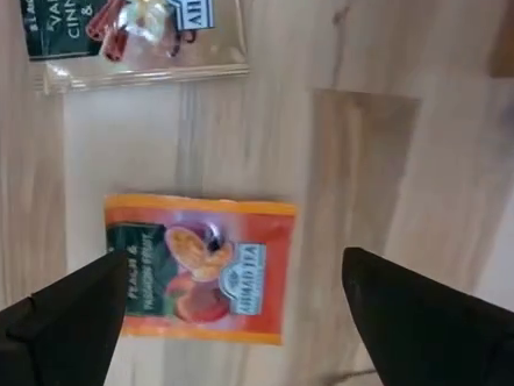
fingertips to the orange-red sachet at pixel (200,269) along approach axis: 41 millimetres
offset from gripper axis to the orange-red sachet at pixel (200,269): left: 11 millimetres, down: 24 millimetres
